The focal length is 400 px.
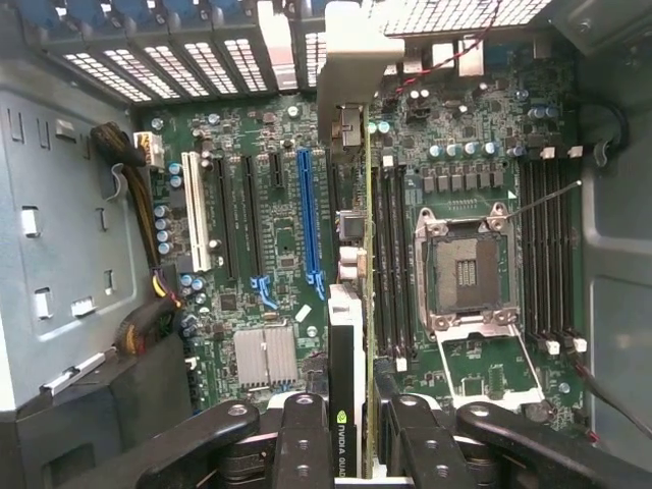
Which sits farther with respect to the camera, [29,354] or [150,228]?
[150,228]

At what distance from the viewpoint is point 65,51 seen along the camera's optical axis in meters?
0.195

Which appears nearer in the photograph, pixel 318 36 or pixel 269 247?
pixel 318 36

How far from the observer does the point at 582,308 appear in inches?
12.20

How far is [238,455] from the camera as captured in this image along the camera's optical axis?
9.4cm

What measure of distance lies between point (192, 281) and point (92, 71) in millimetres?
148

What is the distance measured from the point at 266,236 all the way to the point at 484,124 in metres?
0.183

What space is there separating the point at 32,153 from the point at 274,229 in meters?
0.156

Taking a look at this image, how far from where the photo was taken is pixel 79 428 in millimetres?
179

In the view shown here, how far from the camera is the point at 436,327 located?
0.304 metres

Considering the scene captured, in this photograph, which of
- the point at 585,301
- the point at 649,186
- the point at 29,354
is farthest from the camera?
the point at 585,301

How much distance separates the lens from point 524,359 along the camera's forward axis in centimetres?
31.4

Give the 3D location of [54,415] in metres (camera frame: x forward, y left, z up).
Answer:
(0.171, 0.116, -0.071)

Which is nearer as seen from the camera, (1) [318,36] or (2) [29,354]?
(2) [29,354]

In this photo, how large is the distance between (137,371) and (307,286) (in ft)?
0.431

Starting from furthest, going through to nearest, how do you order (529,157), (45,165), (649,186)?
(529,157)
(649,186)
(45,165)

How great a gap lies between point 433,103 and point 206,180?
0.178m

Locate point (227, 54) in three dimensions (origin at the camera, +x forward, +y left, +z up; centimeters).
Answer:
(21.5, 5.3, 10.5)

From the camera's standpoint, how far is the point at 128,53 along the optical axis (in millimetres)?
202

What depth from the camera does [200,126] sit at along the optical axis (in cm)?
29.6

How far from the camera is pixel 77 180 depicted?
22.1 centimetres

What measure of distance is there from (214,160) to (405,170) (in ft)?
0.452

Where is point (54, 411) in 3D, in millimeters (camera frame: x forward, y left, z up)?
(171, 116, -70)
